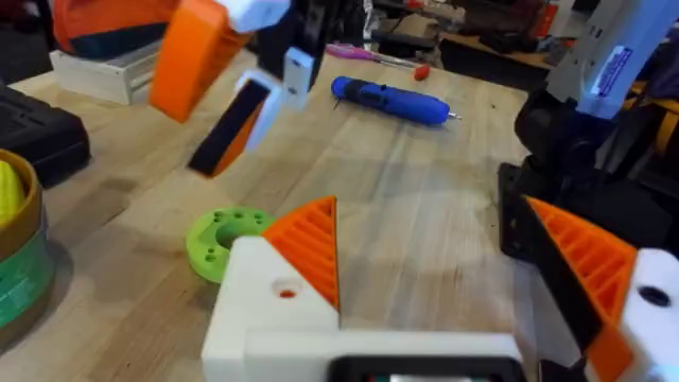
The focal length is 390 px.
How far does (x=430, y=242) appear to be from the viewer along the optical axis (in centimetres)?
42.4

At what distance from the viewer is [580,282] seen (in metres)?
0.128

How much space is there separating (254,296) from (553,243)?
0.372 feet

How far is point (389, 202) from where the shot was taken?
1.546 ft

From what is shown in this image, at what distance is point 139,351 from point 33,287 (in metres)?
0.083

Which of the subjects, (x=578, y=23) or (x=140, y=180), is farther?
(x=578, y=23)

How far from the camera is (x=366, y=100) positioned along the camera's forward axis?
26.01 inches

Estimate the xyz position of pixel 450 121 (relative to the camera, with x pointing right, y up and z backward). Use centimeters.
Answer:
(20.4, 13.1, -69.1)

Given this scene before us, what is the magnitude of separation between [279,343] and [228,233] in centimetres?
29.0

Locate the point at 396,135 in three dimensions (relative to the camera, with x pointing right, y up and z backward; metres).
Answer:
(0.095, 0.095, -0.612)

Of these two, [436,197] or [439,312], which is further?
[436,197]

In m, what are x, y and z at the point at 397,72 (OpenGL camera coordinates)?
(0.134, 0.268, -0.849)

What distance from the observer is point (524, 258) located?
0.418 meters

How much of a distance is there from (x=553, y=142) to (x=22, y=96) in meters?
0.567

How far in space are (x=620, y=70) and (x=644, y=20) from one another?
0.043 metres

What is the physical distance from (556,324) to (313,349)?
0.350m

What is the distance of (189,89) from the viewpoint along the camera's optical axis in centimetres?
18.3

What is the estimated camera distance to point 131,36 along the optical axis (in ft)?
1.861

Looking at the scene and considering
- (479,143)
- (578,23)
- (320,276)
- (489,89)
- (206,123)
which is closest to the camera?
(320,276)

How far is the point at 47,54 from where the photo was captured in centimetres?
255.8

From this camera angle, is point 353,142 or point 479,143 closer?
point 353,142

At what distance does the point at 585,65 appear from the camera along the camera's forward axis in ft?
1.235

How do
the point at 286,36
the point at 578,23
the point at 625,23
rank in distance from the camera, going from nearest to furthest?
the point at 286,36 → the point at 625,23 → the point at 578,23
